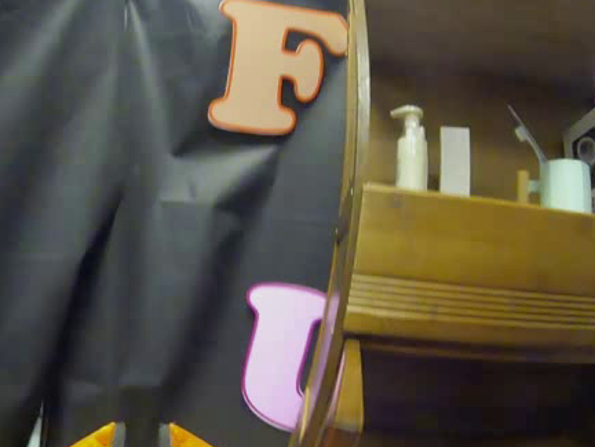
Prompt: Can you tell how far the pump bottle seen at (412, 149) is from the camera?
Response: 61.0 centimeters

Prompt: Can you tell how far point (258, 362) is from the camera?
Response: 60.7 centimeters

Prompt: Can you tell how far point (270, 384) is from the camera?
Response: 60.0 centimeters

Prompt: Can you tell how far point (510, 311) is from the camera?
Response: 30.6 centimeters

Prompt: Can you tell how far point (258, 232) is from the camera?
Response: 66.0 centimeters

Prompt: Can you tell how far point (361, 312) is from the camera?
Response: 30.4 centimeters

